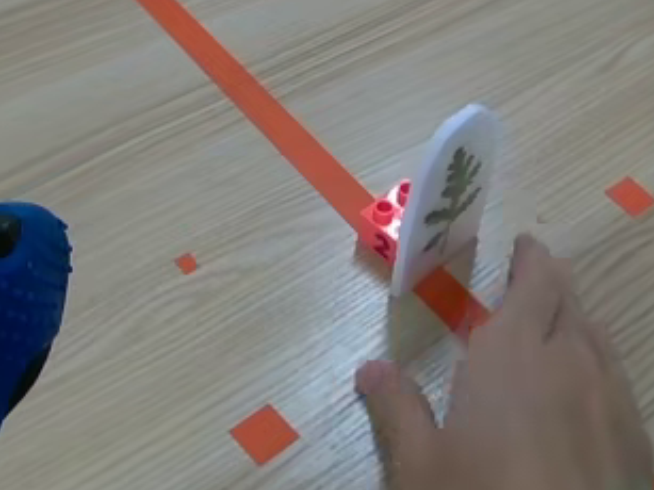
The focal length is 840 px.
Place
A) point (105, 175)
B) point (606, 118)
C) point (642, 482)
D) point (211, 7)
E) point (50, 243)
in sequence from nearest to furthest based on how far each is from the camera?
1. point (50, 243)
2. point (642, 482)
3. point (105, 175)
4. point (606, 118)
5. point (211, 7)

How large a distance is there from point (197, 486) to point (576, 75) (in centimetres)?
30.3

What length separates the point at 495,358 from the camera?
11.54 inches

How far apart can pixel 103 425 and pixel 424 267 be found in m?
0.148

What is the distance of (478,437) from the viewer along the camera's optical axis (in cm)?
27.3

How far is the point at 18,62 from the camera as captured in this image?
1.489ft

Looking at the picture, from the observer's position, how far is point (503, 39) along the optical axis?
1.581 feet

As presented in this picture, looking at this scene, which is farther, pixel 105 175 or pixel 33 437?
pixel 105 175

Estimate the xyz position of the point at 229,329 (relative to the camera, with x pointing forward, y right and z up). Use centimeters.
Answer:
(35.7, -4.1, -3.5)

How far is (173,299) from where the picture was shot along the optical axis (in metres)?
0.366

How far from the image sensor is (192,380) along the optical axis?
1.122ft

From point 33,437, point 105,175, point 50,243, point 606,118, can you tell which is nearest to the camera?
point 50,243

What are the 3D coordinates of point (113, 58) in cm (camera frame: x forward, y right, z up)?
(46.0, -11.8, 10.3)

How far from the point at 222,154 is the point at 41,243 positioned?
0.317 meters

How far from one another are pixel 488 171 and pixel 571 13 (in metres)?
0.200

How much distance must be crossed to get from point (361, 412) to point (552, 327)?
0.083 metres

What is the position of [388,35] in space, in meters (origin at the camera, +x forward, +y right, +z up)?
(0.481, 0.036, 0.122)

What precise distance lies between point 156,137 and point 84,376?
13.6 cm

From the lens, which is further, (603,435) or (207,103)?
(207,103)

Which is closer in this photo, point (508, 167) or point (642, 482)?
point (642, 482)

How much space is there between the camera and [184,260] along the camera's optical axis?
0.378 metres

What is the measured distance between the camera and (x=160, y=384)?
340 mm

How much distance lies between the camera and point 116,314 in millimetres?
360
